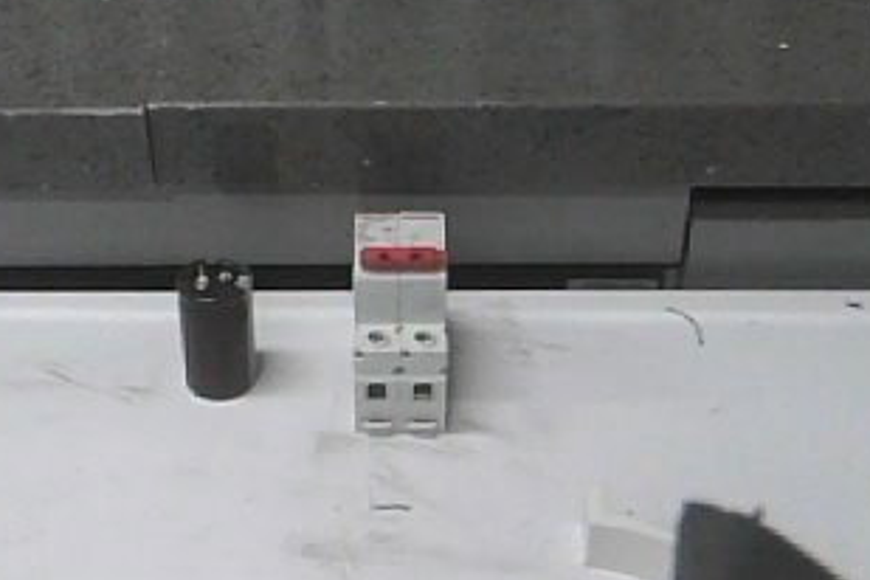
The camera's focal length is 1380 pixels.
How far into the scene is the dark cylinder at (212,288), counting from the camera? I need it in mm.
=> 541 mm
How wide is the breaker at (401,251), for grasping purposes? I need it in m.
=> 0.034 m
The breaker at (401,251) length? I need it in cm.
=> 8.5 cm
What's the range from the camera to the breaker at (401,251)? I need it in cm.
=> 51.7 cm
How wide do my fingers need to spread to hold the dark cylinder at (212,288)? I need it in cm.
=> 2.8 cm
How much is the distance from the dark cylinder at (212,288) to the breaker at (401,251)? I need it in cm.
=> 7.7 cm
